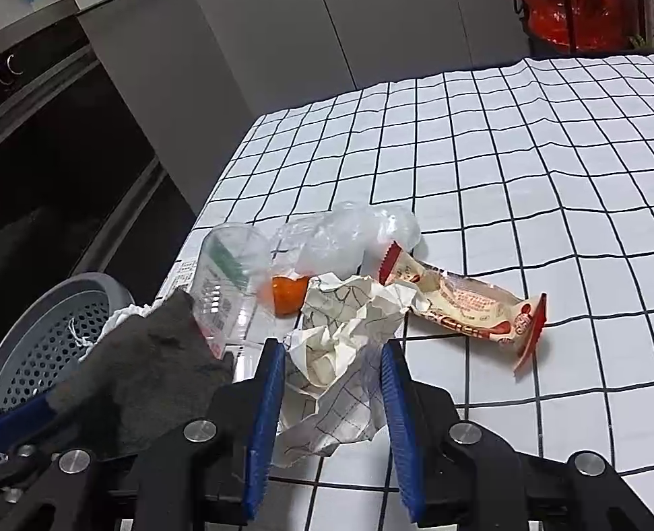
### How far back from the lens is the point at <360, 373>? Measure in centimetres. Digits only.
12.1

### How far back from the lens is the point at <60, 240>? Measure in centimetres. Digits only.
57.5

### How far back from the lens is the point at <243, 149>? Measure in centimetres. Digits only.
53.5

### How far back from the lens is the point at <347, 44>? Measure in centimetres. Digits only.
105.8

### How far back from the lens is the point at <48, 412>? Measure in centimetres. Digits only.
13.7

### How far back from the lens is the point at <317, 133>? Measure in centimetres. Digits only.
49.1

